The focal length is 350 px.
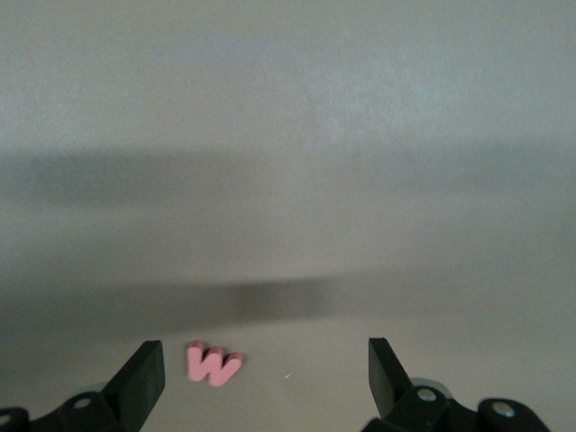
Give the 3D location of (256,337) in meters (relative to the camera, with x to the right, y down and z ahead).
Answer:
(-0.023, 0.080, 0.233)

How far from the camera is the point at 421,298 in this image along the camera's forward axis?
241 mm

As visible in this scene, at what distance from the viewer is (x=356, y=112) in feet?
0.69

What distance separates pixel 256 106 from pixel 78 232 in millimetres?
129

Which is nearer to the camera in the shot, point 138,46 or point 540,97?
point 138,46

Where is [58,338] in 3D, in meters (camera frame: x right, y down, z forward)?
(-0.146, 0.077, 0.218)

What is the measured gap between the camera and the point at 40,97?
0.19 meters

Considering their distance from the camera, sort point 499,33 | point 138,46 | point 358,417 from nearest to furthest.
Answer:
point 138,46 < point 499,33 < point 358,417

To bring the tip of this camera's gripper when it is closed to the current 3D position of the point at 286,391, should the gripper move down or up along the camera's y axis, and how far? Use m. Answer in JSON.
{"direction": "down", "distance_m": 0.064}

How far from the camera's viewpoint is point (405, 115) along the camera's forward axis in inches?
8.37

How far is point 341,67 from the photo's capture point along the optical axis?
20.2 cm

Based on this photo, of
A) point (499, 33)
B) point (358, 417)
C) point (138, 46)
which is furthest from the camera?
point (358, 417)

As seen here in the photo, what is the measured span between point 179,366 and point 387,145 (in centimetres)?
19.8

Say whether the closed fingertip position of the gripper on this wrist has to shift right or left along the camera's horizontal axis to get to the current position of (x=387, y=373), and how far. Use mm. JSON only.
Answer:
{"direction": "right", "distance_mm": 45}

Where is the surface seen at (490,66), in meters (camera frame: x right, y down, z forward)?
(0.124, -0.093, 0.212)

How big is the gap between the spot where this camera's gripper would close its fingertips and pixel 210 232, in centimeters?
8.1

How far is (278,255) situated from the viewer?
0.730ft

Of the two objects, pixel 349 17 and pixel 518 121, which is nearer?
pixel 349 17

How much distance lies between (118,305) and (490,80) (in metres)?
0.27

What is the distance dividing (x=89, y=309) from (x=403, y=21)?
257mm

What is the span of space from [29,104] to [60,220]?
6.6 cm

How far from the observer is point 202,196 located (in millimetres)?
209

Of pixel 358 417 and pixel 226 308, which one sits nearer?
pixel 226 308

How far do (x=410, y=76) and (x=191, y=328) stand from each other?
21.0 cm

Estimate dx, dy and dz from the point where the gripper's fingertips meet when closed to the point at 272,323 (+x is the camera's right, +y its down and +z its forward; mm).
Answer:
(-1, 11, 69)

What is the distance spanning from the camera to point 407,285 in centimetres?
23.8

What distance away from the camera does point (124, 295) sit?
21.7cm
